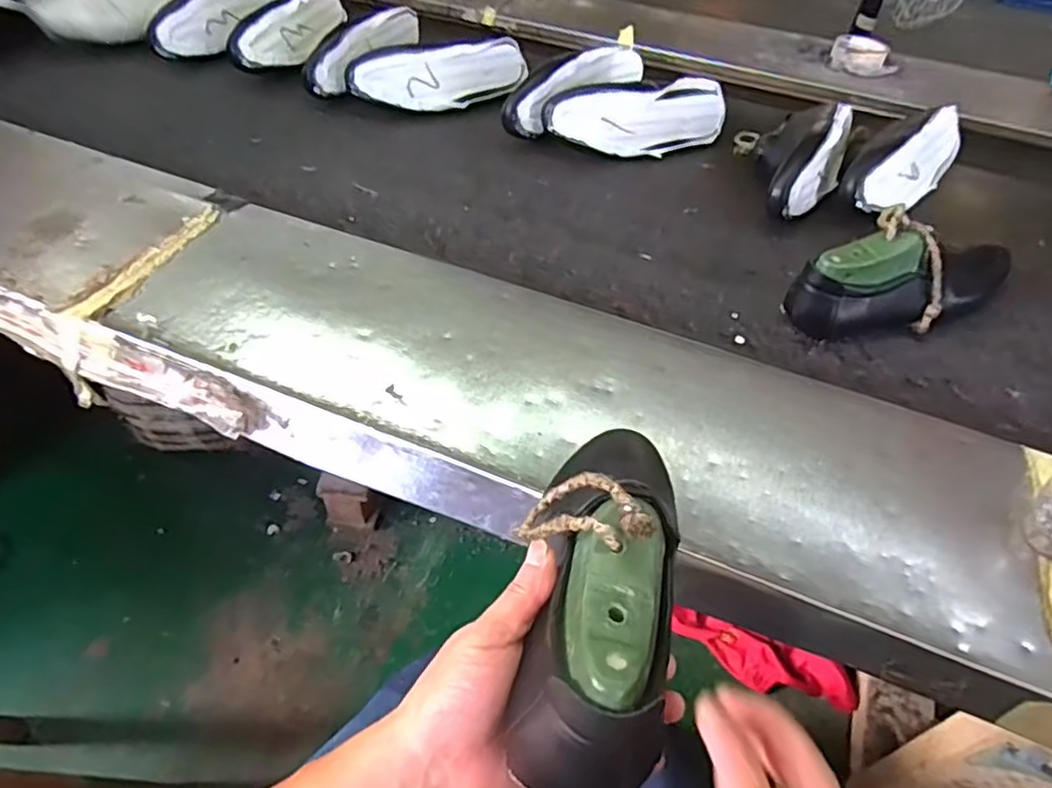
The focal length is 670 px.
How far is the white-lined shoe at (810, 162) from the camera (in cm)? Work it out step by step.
Opposite edges: (799, 111), (799, 217)
Real size across the line of sight ≈ 13.9 cm
Size in pixels = 217 − 111 = 106 px
Distance from the camera = focal length × real size / size in pixels = 670 × 13.9 / 106 = 87.9 cm
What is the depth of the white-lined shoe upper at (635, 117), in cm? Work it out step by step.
Opposite edges: (545, 130), (726, 111)
Real size across the line of sight ≈ 25.2 cm
Size in pixels = √((726 − 545)² + (130 − 111)²) = 182 px
Distance from the camera = focal length × real size / size in pixels = 670 × 25.2 / 182 = 92.8 cm
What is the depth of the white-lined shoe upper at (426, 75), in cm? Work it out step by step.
Opposite edges: (347, 86), (528, 69)
Real size across the line of sight ≈ 27.2 cm
Size in pixels = √((528 − 347)² + (86 − 69)²) = 182 px
Distance from the camera = focal length × real size / size in pixels = 670 × 27.2 / 182 = 100.1 cm
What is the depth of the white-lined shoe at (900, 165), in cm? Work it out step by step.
Opposite edges: (843, 195), (956, 106)
Real size across the line of sight ≈ 18.8 cm
Size in pixels = √((956 − 843)² + (195 − 106)²) = 144 px
Distance from the camera = focal length × real size / size in pixels = 670 × 18.8 / 144 = 87.5 cm
